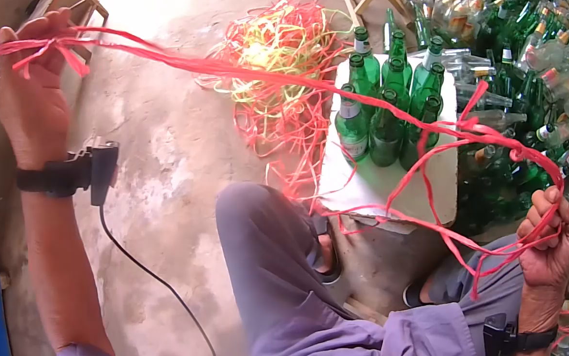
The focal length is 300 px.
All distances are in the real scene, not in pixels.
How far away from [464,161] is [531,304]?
53.5cm

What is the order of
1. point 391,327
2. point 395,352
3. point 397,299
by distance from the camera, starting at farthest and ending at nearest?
point 397,299, point 391,327, point 395,352

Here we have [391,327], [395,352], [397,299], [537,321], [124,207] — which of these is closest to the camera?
[537,321]

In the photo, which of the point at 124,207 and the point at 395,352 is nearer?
the point at 395,352

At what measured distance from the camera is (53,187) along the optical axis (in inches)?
8.46

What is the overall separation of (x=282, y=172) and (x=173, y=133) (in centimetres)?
46.6

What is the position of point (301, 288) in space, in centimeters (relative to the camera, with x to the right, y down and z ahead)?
(2.7, 17.1, 44.4)

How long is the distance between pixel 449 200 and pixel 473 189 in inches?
5.86

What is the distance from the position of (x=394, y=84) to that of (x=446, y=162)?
0.24m

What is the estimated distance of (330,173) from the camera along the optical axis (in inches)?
27.25

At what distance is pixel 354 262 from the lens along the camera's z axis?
0.83m

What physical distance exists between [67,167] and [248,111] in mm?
835

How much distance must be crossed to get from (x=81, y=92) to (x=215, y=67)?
61.19 inches

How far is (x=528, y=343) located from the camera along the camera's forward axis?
0.23 m

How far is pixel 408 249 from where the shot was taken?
31.41 inches

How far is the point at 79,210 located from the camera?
3.625ft

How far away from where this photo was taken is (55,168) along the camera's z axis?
8.38 inches

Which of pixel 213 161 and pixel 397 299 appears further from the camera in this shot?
pixel 213 161

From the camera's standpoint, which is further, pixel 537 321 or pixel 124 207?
pixel 124 207

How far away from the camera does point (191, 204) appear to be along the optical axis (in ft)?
3.23

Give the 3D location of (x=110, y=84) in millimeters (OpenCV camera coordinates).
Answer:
(-851, -466, 1236)

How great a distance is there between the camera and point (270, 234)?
444 mm

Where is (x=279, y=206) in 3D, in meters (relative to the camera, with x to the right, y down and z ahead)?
(-0.008, 0.046, 0.473)
